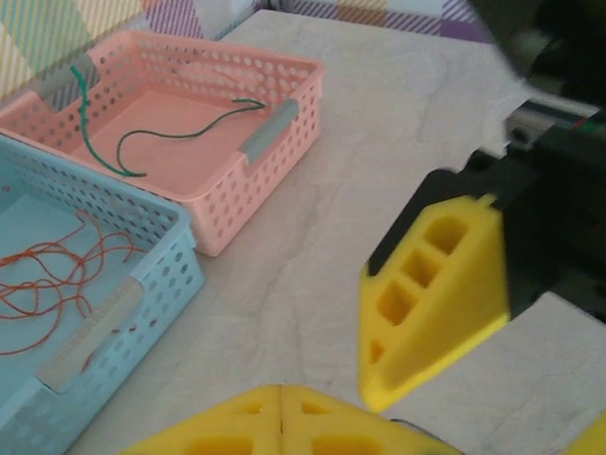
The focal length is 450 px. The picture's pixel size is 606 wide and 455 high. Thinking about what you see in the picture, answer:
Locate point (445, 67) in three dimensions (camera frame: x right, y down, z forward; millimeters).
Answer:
(172, -192, 552)

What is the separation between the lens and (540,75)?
0.109 metres

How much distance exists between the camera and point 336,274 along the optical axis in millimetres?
369

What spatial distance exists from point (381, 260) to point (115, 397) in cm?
27.1

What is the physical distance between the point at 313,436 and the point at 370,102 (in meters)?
0.493

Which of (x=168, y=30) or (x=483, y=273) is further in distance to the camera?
(x=168, y=30)

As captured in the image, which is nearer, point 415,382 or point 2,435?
point 415,382

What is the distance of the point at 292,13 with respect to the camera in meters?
0.790

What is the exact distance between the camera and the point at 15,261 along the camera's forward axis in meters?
0.415

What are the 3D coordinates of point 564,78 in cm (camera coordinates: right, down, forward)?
(5.9, -3.3, 10.4)

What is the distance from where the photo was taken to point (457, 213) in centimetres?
12.2

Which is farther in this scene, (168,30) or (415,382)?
(168,30)

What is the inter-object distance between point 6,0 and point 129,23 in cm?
15.4

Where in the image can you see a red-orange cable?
(29,284)

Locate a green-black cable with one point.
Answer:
(164,137)

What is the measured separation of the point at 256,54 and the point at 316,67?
7.5 cm

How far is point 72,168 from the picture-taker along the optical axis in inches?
14.67

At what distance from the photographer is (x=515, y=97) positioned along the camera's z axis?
49.8cm

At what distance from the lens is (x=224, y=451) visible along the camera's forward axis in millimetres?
69
